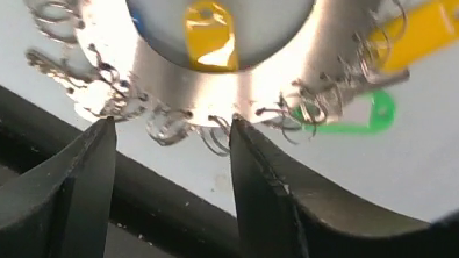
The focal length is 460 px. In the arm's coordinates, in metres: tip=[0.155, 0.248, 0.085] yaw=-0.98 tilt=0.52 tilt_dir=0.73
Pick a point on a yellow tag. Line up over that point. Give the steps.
Yellow tag: at (208, 22)
Spot straight below the gripper: (186, 57)
Offset right in the picture ≈ 0.011 m
Offset up in the picture ≈ 0.018 m
Picture right, in the arm's axes = (cos(yaw), sin(yaw)) = (cos(-0.98), sin(-0.98)) = (0.557, -0.830)
Picture up, in the arm's axes = (-sin(yaw), cos(yaw)) = (0.830, 0.557)
Move = offset right × picture right + offset up × picture up = 0.011 × (0.557, -0.830) + 0.018 × (0.830, 0.557) = (0.021, 0.001) m
Goal = tip + move = (0.155, 0.248) + (0.021, 0.001) = (0.176, 0.249) m
Length of the move = √(0.021² + 0.001²) = 0.021 m
Lined up already (within 0.02 m)? 0.021 ≥ 0.02, so no
